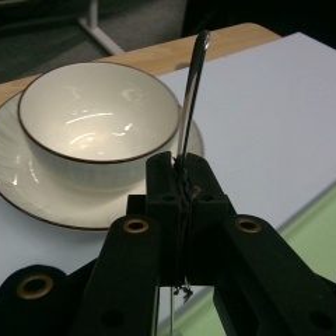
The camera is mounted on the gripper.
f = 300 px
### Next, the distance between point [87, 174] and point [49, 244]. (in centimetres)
My estimate is 6.6 centimetres.

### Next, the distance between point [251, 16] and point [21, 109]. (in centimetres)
My estimate is 138.8 centimetres.

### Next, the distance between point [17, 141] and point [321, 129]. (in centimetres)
My estimate is 32.9 centimetres.

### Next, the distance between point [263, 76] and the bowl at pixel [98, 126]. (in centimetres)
My estimate is 27.6 centimetres.

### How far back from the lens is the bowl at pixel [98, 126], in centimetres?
Its depth is about 25.1 centimetres.

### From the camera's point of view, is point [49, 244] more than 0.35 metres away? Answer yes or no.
No.

